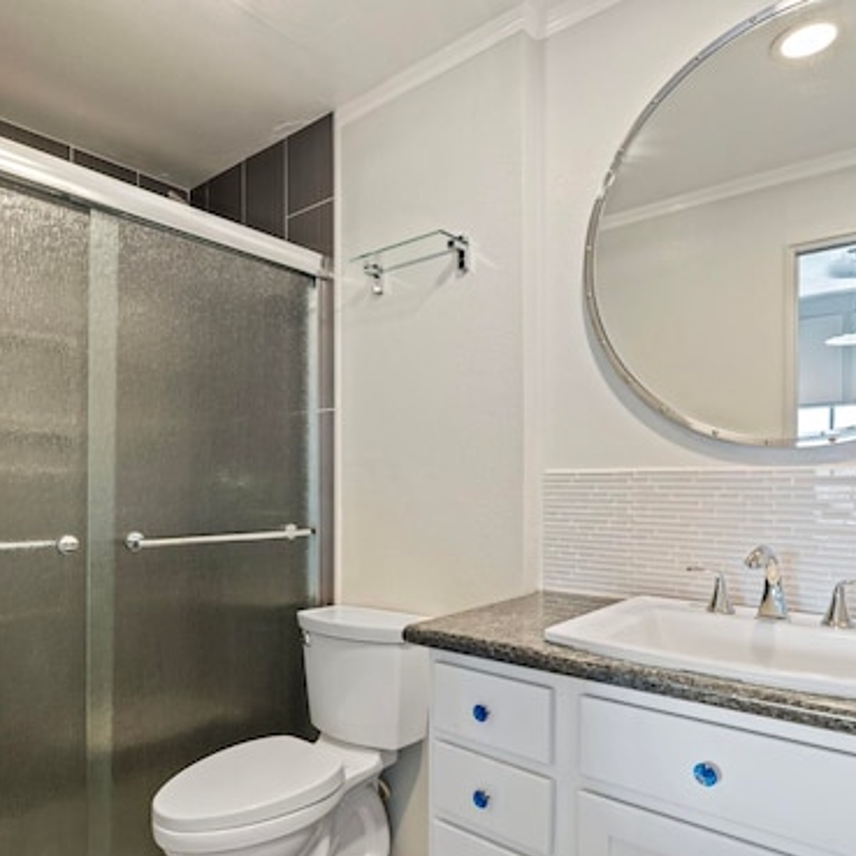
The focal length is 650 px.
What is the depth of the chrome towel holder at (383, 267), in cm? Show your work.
Edges: (352, 263), (467, 237)
Physical size ≈ 32.7 cm
Size in the image = √((467 − 352)² + (263 − 237)²) = 118 px
Distance = focal length × physical size ÷ size in the image = 650 × 32.7 ÷ 118 = 180.1 cm
